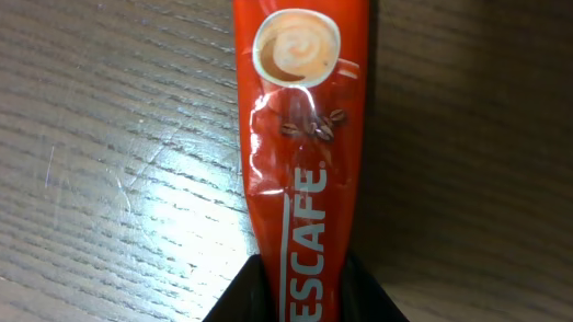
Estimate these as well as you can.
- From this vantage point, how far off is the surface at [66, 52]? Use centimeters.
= 9.1
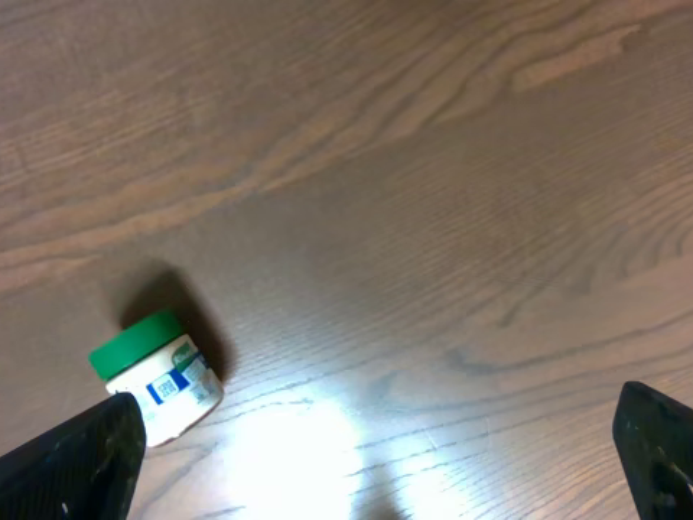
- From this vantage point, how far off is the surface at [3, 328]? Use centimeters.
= 40.0
